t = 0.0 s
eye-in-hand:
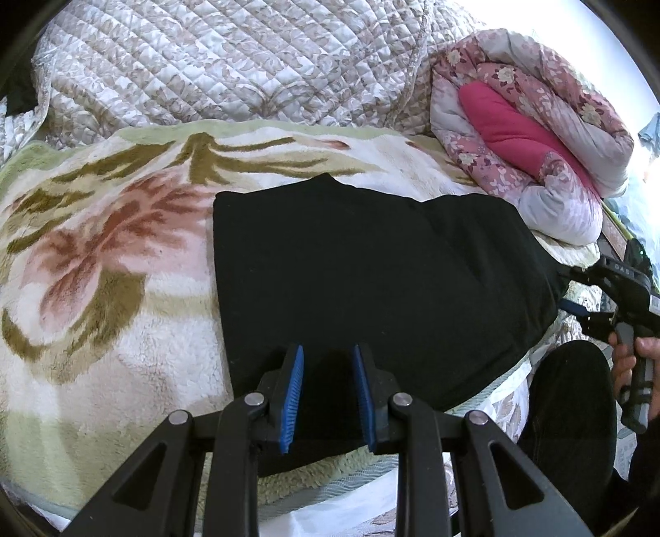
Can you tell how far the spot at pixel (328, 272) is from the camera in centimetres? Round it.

17

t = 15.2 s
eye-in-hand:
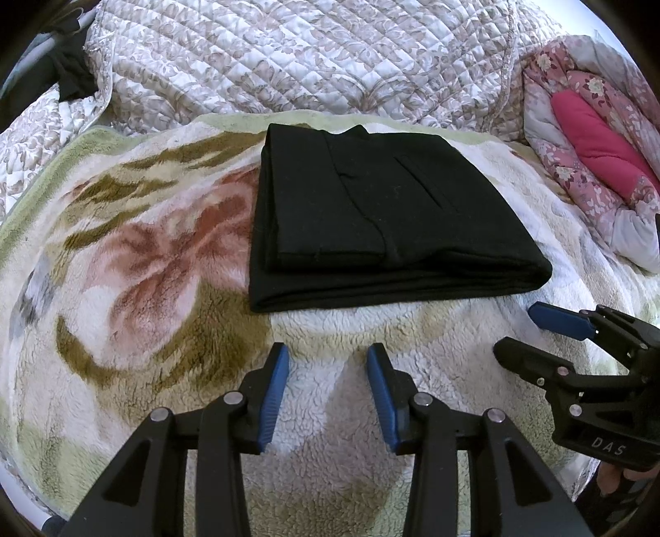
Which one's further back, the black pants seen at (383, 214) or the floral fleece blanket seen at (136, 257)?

floral fleece blanket

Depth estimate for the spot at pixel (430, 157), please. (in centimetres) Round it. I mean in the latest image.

20

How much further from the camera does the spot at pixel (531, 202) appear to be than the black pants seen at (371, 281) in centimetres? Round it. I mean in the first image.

13

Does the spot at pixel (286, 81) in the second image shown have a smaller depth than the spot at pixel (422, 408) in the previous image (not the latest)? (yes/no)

No

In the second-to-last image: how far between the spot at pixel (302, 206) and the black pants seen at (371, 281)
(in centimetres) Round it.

9

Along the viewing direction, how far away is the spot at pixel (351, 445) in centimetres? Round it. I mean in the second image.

9

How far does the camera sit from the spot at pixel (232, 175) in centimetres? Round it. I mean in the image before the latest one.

26

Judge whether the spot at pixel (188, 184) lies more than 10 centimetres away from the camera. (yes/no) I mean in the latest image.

Yes

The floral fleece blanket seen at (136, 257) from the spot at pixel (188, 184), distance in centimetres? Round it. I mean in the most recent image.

10

